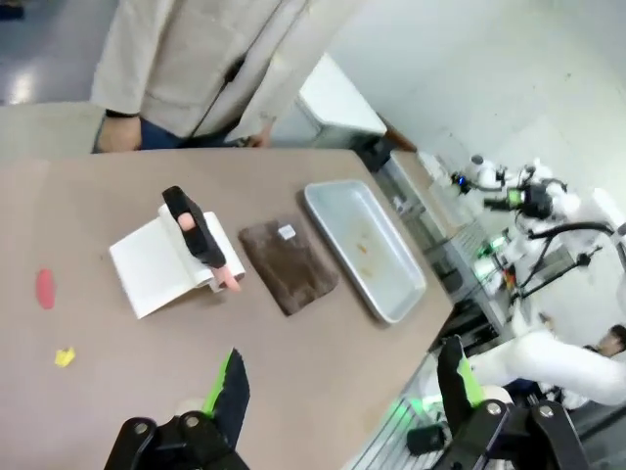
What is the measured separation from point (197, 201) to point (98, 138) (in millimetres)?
278

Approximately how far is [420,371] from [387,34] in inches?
110.92

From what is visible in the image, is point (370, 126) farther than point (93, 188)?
Yes

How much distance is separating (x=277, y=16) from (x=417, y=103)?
347.9 centimetres

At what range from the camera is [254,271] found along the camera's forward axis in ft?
1.885

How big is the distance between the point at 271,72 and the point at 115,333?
1.729 ft

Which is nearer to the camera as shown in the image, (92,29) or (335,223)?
(335,223)

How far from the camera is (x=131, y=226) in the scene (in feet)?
1.489

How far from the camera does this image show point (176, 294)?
1.315 ft

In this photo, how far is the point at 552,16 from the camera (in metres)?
2.470

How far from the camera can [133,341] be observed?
375 millimetres

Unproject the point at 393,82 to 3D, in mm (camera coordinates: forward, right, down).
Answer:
(3446, 853, -1666)

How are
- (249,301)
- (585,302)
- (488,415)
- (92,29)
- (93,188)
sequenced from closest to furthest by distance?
1. (488,415)
2. (93,188)
3. (249,301)
4. (92,29)
5. (585,302)

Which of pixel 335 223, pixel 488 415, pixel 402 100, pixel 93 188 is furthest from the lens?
pixel 402 100

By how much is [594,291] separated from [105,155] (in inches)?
154.82

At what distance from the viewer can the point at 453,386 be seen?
105mm

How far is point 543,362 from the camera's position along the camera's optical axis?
0.673 metres

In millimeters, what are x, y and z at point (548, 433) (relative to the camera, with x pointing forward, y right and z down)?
(69, 62, 51)

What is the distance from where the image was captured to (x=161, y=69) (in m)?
0.558

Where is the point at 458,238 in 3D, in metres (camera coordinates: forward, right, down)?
(2.026, 0.877, -0.011)

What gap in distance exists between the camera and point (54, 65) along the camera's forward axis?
1447 millimetres

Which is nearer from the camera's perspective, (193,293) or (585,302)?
(193,293)

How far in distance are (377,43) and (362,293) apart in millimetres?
2804
